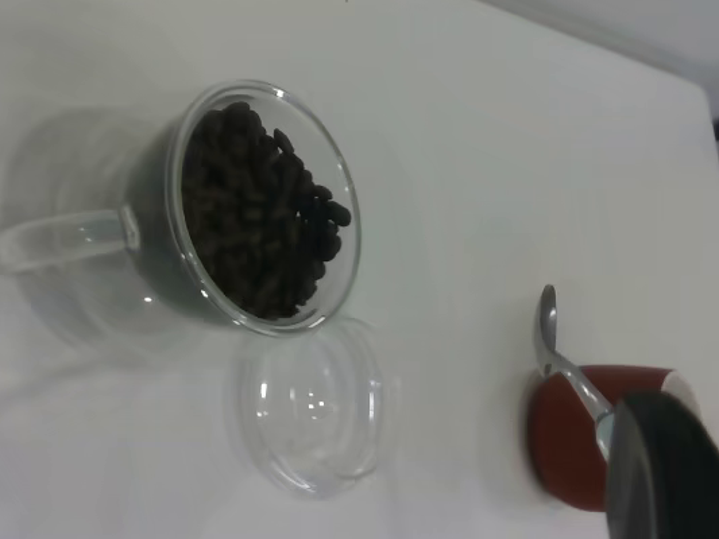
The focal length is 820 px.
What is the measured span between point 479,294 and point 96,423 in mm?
277

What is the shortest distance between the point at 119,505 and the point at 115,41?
18.1cm

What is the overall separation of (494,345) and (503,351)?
1.3cm

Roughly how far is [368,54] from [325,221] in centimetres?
19.3

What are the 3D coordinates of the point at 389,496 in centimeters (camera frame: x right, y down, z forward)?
(1.5, 11.7, 42.5)

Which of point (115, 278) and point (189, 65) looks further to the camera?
point (189, 65)

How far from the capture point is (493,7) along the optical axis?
0.594 metres

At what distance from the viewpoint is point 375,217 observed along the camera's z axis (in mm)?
451

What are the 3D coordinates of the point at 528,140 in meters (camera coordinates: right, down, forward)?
(0.124, -0.095, 0.605)

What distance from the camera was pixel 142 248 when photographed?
0.878 feet

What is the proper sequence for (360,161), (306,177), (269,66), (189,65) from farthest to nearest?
(360,161), (269,66), (189,65), (306,177)

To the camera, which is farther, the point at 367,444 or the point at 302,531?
the point at 367,444

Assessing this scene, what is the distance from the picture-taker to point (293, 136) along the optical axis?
0.308 metres

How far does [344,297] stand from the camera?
0.304 metres

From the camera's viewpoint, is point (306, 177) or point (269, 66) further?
point (269, 66)

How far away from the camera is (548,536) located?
1.760ft

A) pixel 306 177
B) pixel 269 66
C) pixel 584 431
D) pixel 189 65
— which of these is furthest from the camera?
pixel 584 431

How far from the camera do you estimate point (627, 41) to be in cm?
75.8

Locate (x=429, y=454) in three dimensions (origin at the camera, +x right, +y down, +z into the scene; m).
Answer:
(0.039, 0.102, 0.456)

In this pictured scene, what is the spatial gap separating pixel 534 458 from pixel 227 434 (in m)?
0.246

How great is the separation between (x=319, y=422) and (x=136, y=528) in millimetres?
106

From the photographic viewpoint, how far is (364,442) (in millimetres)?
416

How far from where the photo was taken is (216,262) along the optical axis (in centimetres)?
26.6
